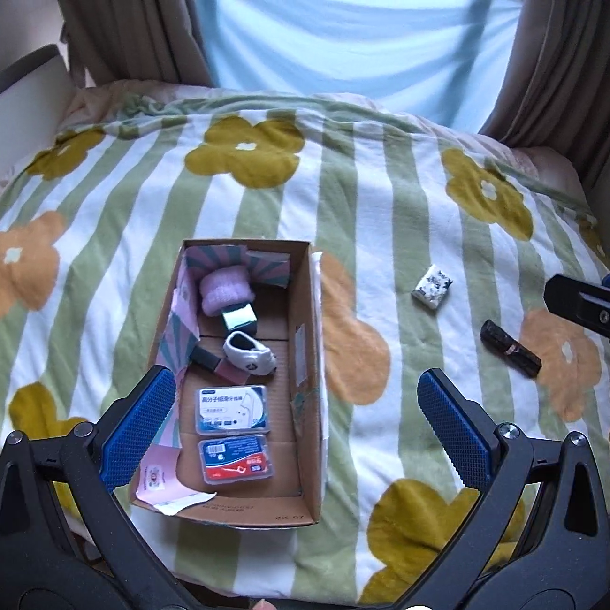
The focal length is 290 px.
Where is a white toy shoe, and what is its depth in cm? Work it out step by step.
Pixel: (251, 357)
Endpoints: (241, 369), (258, 341)
Apparent span = sqrt((258 - 241)**2 + (369 - 341)**2) = 33 px
Real span ~ 4.0 cm
Depth = focal length * real span / apparent span = 290 * 4.0 / 33 = 35.2 cm
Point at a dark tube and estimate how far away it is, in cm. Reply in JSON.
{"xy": [511, 348], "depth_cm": 37.7}
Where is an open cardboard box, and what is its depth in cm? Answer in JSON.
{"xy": [307, 329], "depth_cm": 30.5}
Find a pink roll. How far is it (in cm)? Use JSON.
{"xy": [225, 286], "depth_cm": 36.3}
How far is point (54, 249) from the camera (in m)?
0.37
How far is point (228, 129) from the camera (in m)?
0.60
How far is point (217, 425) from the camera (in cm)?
29.0
